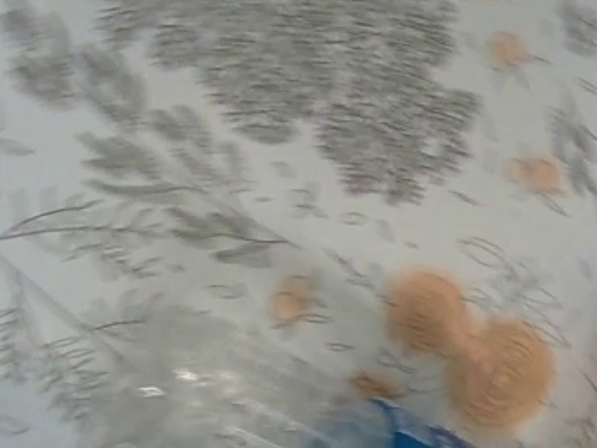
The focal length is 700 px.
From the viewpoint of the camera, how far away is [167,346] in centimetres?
22.7

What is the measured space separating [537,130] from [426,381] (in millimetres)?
102

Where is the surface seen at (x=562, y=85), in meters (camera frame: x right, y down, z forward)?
(0.098, -0.052, 0.255)

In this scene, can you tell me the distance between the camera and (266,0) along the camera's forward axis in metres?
0.225

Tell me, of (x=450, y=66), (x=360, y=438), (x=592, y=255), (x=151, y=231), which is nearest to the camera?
(x=360, y=438)

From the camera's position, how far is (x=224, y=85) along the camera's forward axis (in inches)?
8.83

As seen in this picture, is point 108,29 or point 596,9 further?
point 596,9

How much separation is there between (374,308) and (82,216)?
0.332 ft

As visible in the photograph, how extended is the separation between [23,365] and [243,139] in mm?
97

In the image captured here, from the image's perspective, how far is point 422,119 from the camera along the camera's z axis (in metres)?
0.242

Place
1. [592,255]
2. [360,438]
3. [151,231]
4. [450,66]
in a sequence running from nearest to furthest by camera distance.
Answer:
1. [360,438]
2. [151,231]
3. [450,66]
4. [592,255]

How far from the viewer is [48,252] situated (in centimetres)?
21.6

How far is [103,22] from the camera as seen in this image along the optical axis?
0.701 ft

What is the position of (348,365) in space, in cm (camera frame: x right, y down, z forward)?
(1.8, 5.0, 24.3)

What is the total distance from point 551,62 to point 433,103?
5.1 cm

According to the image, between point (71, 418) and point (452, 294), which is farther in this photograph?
point (452, 294)

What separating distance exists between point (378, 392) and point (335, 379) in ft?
0.056

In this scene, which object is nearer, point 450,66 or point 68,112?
point 68,112

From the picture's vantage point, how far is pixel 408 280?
24.6 cm

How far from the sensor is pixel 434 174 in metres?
0.245

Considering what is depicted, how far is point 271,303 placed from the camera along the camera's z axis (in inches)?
9.22

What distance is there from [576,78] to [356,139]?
90 millimetres

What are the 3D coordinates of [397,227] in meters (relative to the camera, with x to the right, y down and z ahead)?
(0.035, 0.001, 0.243)
